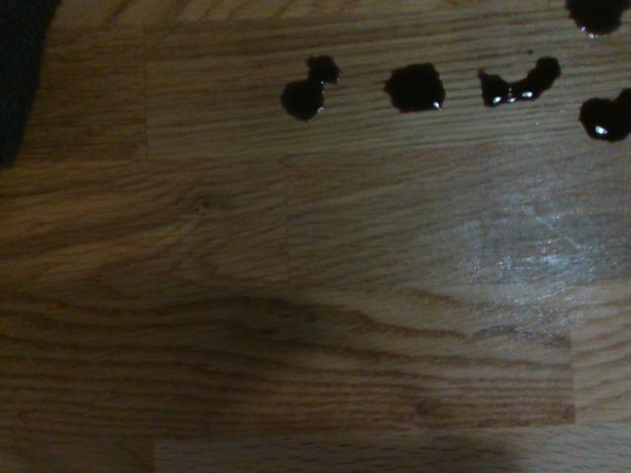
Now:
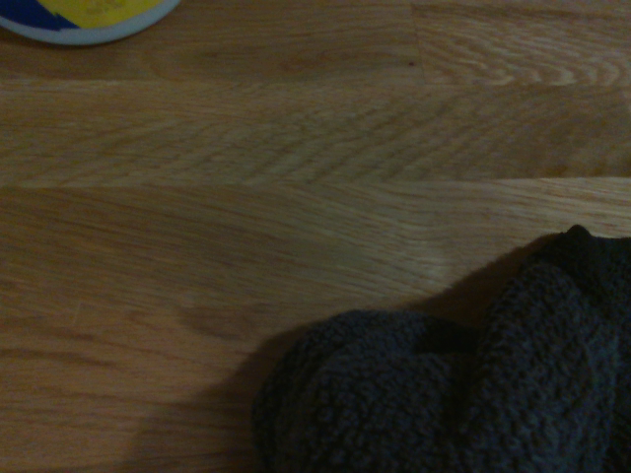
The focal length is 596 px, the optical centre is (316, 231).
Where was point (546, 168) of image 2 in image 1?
out of view
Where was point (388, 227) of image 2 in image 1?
out of view
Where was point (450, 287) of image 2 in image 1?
out of view
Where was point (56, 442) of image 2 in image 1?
out of view
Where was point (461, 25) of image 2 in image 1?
out of view
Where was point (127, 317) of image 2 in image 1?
out of view
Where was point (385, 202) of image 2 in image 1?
out of view
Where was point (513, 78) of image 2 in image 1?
out of view
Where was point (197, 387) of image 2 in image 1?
out of view
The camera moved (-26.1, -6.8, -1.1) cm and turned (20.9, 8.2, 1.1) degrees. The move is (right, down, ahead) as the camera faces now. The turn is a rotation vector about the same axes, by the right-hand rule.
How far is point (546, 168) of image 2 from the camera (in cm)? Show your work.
Same point in image 1: out of view, so can't triangulate
Depth ~ 25.5 cm
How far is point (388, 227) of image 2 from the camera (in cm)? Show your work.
Same point in image 1: out of view, so can't triangulate
Depth ~ 23.3 cm
